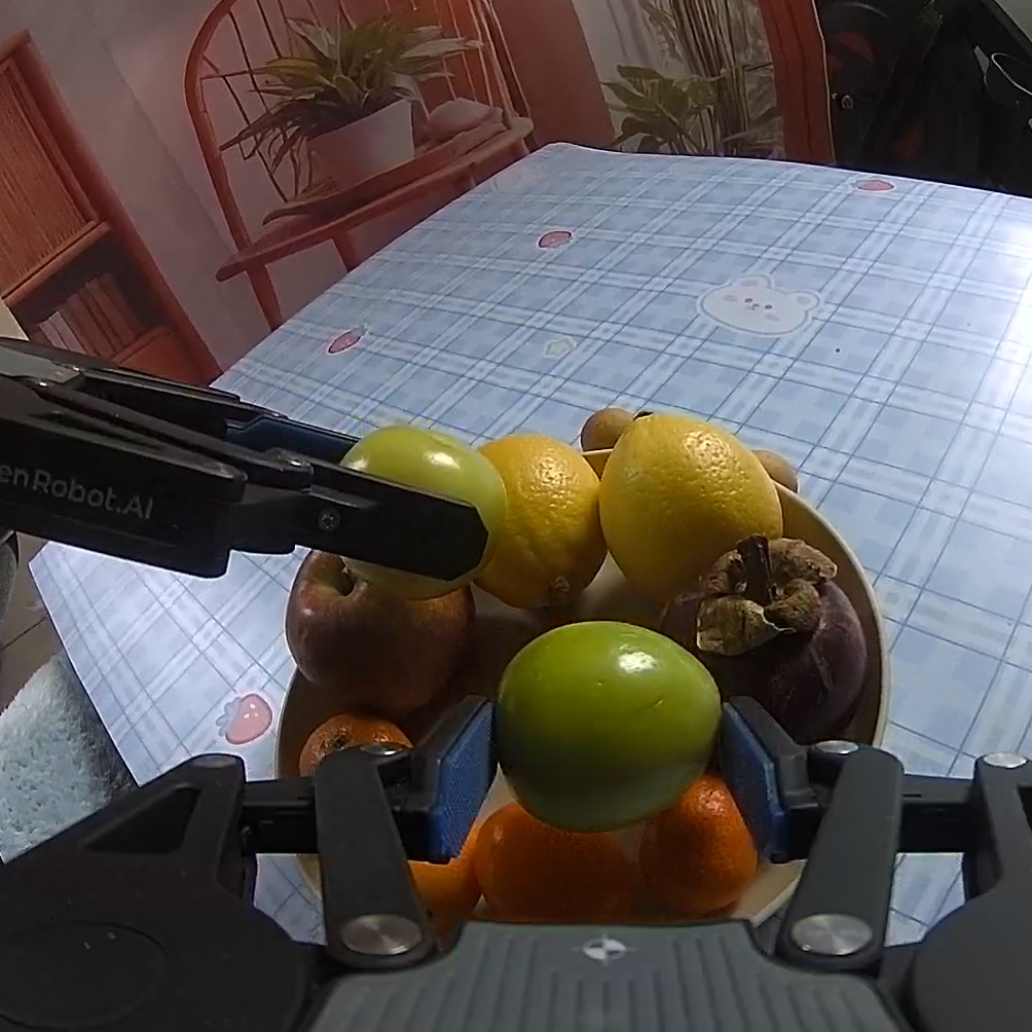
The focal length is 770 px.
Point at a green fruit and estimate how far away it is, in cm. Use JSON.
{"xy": [606, 716], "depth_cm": 13.1}
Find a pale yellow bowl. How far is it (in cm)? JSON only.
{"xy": [498, 624], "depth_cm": 27.7}
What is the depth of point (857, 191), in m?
0.468
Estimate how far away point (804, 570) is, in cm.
19.6
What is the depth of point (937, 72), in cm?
96.6
